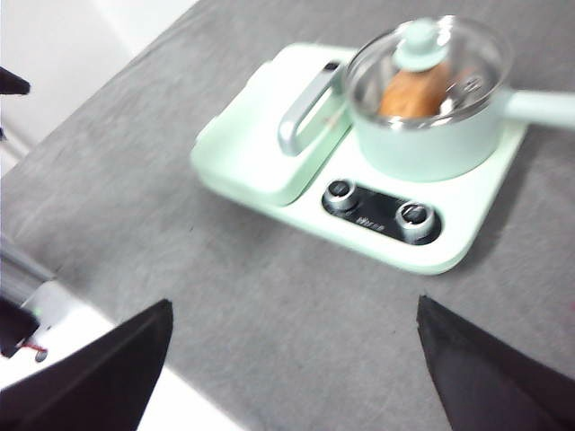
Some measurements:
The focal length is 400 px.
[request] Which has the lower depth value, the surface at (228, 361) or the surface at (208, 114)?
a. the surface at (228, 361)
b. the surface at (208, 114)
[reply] a
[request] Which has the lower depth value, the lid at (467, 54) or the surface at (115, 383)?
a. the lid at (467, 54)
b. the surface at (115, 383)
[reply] b
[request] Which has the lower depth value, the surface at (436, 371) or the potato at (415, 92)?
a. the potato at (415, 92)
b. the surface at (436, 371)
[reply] b
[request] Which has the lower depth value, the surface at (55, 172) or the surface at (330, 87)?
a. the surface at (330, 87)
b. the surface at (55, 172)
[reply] a
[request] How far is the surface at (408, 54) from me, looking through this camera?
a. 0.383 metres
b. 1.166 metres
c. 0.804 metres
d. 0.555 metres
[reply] a
